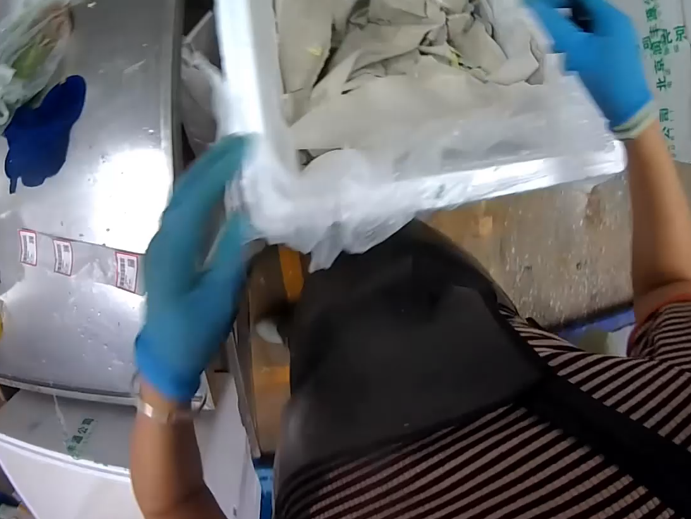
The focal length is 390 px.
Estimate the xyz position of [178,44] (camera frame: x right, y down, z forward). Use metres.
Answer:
(-0.296, -0.353, 0.545)

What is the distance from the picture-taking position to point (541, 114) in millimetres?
377

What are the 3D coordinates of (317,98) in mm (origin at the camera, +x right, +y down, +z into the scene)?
(-43, -232, 530)

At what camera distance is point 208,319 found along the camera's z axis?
23.4 centimetres

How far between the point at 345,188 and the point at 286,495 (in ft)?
0.849

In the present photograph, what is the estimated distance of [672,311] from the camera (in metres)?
0.221

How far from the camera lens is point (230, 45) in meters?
0.318

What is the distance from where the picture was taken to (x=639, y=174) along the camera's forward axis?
263 mm

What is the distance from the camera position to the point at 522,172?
0.364m

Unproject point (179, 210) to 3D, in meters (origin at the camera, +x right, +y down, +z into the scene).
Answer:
(-0.108, -0.029, 0.234)

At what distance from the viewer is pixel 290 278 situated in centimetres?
144.7

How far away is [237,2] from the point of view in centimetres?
30.2

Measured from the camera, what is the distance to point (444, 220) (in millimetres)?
1441

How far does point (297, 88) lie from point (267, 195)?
0.983 feet
